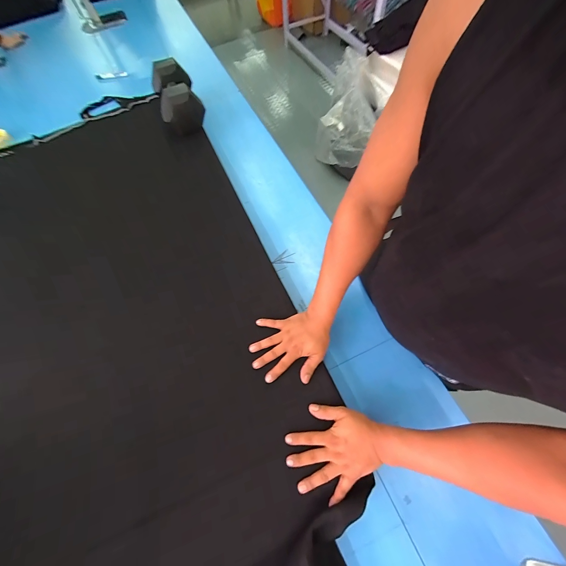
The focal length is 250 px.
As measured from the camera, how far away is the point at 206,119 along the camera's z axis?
849 millimetres

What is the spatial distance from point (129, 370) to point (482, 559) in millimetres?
686

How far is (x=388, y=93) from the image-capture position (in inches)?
54.39

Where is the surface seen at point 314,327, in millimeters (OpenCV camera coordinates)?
(64, 90, 501)

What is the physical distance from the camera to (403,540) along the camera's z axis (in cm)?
42.0

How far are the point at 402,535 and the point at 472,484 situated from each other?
206 millimetres

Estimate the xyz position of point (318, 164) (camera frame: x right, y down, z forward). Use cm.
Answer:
(22.8, -76.8, 160.5)

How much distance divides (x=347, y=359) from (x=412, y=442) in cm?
19.2

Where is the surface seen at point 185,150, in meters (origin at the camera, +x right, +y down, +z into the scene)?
(-0.356, -0.486, 0.908)

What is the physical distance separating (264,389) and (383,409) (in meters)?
0.25

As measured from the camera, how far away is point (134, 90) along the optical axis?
1.16m

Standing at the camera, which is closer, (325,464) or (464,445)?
(464,445)

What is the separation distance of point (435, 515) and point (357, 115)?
1.65 metres

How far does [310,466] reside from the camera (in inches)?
17.01

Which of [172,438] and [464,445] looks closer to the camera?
[464,445]

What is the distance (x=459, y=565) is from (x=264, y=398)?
16.14 inches

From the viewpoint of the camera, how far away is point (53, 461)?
1.287ft

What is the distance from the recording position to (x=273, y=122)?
2.09 m

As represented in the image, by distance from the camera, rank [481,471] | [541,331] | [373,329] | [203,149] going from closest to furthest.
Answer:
[541,331], [481,471], [373,329], [203,149]

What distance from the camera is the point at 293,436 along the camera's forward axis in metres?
0.45

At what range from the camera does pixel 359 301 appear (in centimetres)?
58.1

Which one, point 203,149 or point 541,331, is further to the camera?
point 203,149

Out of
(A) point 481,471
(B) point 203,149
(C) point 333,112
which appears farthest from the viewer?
(C) point 333,112
